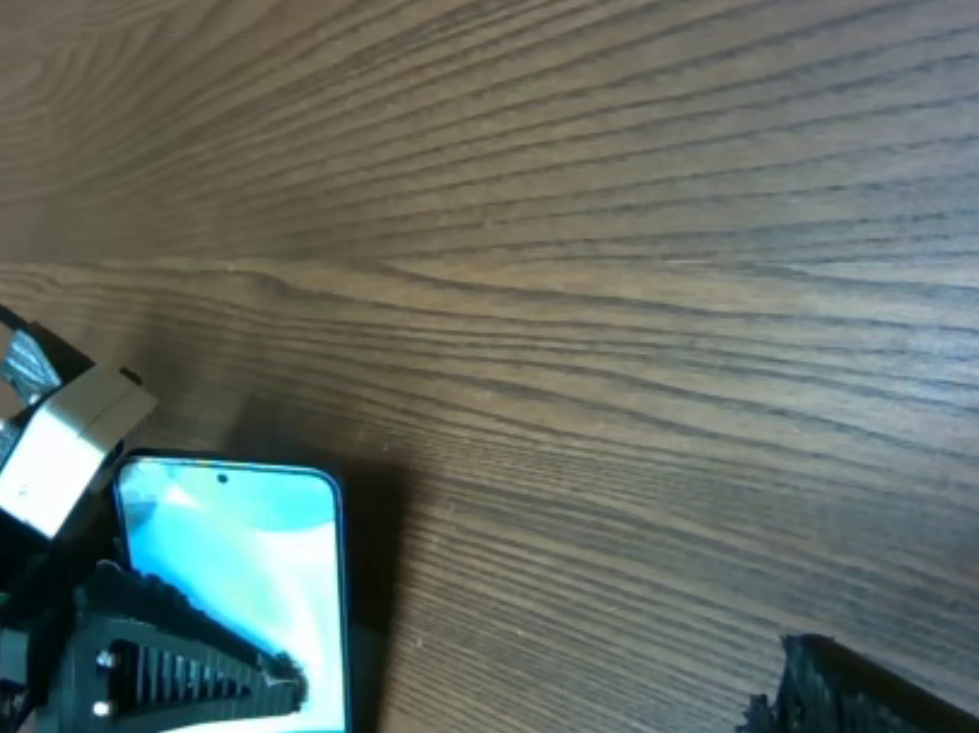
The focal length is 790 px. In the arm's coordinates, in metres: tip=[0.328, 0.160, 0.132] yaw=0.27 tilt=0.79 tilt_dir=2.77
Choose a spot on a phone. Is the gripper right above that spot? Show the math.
Phone: pixel (230, 522)
Where the gripper would land: (743, 523)
Gap right in the picture ≈ -0.143 m
Gap up in the picture ≈ -0.008 m
Picture right, in the arm's axes = (cos(yaw), sin(yaw)) = (cos(0.27), sin(0.27)) = (0.964, 0.267)
Picture up, in the arm's axes = (-sin(yaw), cos(yaw)) = (-0.267, 0.964)
Move = gap right · picture right + gap up · picture up = -0.143 · (0.964, 0.267) + (-0.008) · (-0.267, 0.964) = (-0.136, -0.046) m
Goal = tip + move = (0.328, 0.160) + (-0.136, -0.046) = (0.192, 0.114) m
Distance to move = √((-0.136)² + (-0.046)²) = 0.144 m
Lined up (within 0.02 m)? 0.144 ≥ 0.02, so no
